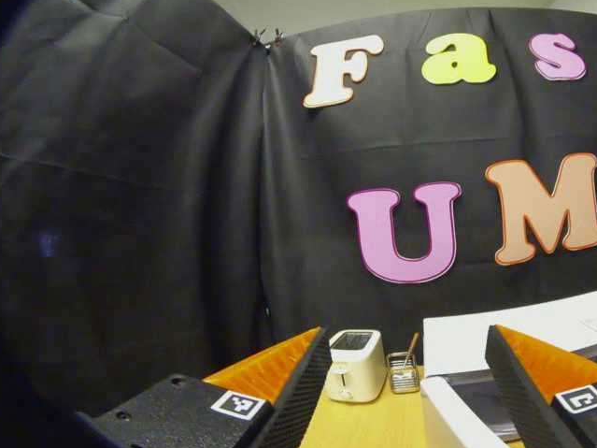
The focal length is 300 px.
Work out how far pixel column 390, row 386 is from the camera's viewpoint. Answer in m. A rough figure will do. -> 0.57 m
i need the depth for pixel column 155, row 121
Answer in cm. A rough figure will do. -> 60 cm
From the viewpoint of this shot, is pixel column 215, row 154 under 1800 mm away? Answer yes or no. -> Yes
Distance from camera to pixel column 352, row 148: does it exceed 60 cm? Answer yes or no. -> Yes
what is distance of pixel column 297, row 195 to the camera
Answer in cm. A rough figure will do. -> 87 cm
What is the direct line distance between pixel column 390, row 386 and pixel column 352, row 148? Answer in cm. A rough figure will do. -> 71 cm
